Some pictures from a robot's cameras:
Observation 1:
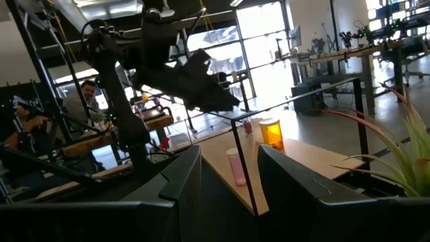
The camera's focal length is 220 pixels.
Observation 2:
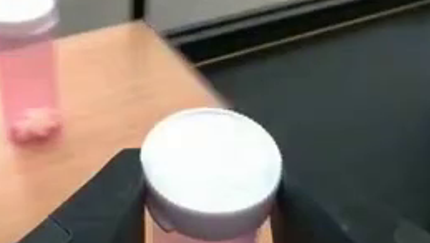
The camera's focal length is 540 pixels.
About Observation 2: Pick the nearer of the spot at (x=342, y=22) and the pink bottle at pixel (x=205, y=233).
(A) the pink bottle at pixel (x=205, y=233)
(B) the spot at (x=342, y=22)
A
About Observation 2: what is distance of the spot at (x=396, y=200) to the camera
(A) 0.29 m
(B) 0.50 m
A
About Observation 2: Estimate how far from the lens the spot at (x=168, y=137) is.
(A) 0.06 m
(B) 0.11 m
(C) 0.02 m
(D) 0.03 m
B
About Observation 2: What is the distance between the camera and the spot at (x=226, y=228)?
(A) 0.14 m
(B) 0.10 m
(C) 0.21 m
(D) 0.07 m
B
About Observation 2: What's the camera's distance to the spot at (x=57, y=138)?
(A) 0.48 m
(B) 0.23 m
B
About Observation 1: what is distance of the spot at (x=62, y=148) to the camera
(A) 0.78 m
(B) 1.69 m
B
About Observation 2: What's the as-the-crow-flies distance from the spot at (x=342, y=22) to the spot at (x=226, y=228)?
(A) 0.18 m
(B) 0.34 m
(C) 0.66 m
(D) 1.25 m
B
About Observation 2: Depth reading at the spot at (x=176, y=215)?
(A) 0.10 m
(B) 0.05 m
A
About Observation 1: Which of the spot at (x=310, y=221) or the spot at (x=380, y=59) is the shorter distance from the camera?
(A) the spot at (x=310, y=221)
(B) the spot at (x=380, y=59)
A
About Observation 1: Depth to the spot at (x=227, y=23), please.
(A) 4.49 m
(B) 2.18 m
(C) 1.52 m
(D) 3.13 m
A
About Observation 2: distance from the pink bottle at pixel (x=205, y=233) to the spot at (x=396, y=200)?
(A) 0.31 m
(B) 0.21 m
B
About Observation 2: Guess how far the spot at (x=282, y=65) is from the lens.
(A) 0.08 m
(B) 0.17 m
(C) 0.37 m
C
